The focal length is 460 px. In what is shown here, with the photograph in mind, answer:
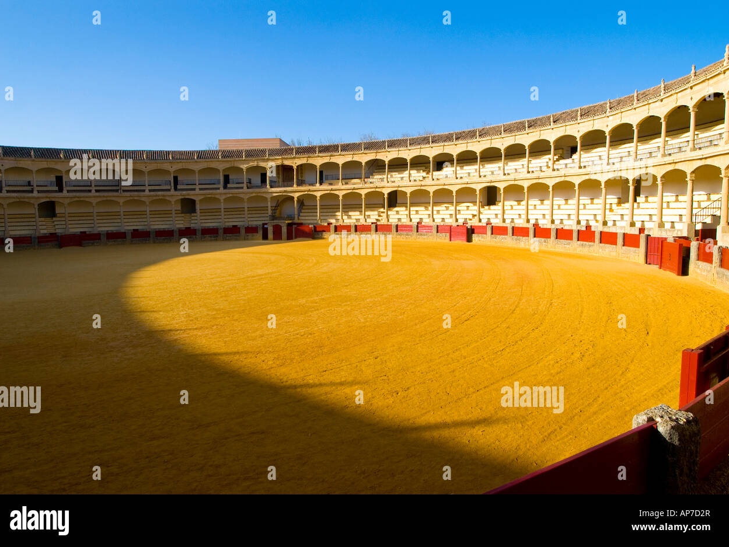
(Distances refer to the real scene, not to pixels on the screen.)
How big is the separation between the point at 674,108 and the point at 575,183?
6771mm

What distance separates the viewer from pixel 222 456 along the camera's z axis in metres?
4.19

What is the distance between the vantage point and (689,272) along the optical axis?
13.9 meters

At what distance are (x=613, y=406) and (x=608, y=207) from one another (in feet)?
84.1

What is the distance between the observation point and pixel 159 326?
8.74m

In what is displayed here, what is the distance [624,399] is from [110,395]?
6.16 metres

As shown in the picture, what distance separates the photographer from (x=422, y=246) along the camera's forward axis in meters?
26.7

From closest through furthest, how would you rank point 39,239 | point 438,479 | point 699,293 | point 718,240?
point 438,479 → point 699,293 → point 718,240 → point 39,239

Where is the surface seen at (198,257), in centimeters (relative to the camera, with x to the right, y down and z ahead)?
(-804, -80, 2200)

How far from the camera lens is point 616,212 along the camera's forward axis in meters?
26.4

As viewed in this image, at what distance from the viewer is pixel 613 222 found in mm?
25510

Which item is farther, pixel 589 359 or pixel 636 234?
pixel 636 234

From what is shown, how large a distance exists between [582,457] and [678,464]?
976mm

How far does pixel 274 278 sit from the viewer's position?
48.4ft

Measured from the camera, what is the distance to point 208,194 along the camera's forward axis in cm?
3893

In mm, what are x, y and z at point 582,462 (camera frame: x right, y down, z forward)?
(1256, 1088, 2641)

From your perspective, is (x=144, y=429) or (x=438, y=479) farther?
(x=144, y=429)

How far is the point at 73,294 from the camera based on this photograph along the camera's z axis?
473 inches

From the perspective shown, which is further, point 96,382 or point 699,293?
point 699,293

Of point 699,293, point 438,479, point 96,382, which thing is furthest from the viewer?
point 699,293

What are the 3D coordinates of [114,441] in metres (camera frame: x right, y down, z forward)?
(-2.47, 1.65, 4.47)

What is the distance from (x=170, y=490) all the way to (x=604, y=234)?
2052 cm

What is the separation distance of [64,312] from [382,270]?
379 inches
